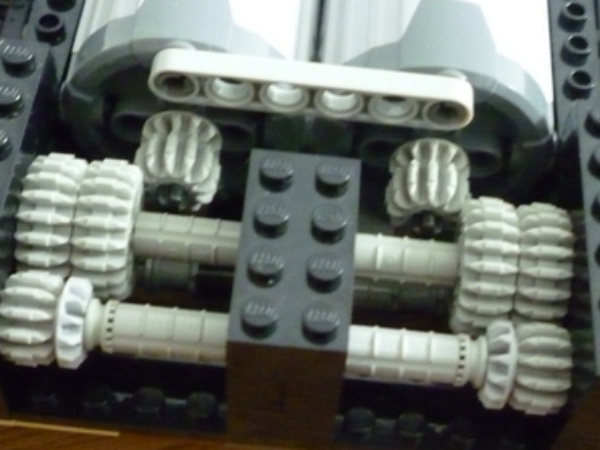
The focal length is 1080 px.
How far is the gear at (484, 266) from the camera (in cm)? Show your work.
Edges: (491, 197), (476, 335)
Physical span ≈ 2.1 cm
Span in the image = √((491 - 476)² + (335 - 197)²) = 139 px
Distance = focal length × physical span / span in the image = 1080 × 2.1 / 139 = 16.3 cm
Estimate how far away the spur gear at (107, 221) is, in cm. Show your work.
Edges: (116, 160), (100, 297)
Physical span ≈ 2.1 cm
Span in the image = √((116 - 100)² + (297 - 160)²) = 138 px
Distance = focal length × physical span / span in the image = 1080 × 2.1 / 138 = 16.4 cm
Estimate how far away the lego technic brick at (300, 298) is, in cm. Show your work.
Edges: (305, 153), (276, 442)
Physical span ≈ 4.3 cm
Span in the image = √((305 - 276)² + (442 - 153)²) = 290 px
Distance = focal length × physical span / span in the image = 1080 × 4.3 / 290 = 16.0 cm
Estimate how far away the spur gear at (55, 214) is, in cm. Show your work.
Edges: (58, 153), (39, 269)
Physical span ≈ 1.8 cm
Span in the image = √((58 - 39)² + (269 - 153)²) = 118 px
Distance = focal length × physical span / span in the image = 1080 × 1.8 / 118 = 16.5 cm
